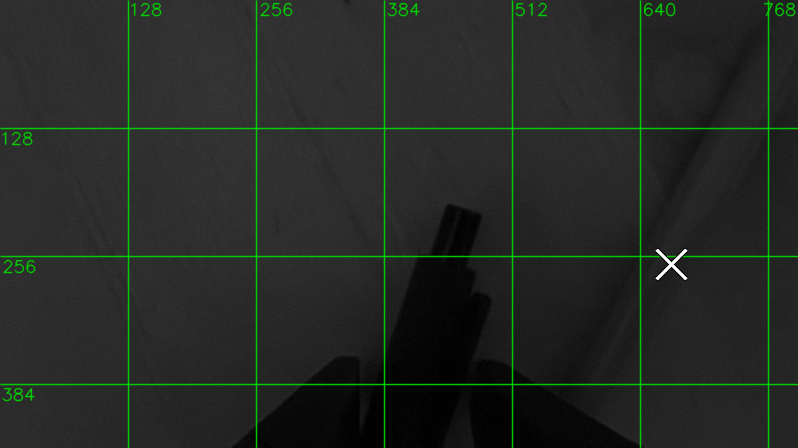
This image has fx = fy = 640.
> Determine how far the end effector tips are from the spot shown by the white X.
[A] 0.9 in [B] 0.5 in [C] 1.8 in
[C]
